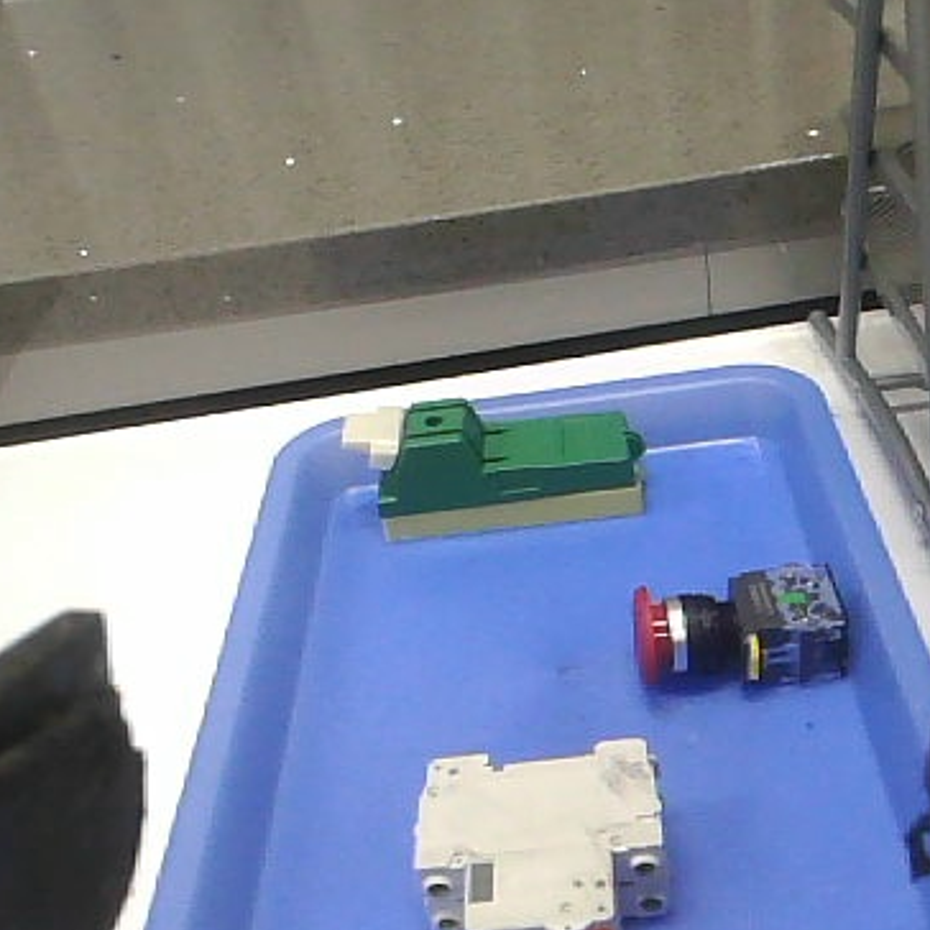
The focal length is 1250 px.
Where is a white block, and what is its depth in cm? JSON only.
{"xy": [540, 844], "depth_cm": 37.9}
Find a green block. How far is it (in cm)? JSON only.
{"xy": [507, 473], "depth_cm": 55.2}
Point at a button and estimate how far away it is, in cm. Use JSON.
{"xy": [737, 629], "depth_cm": 46.3}
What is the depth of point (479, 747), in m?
0.463
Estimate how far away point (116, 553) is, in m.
0.597
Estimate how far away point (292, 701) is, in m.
0.492
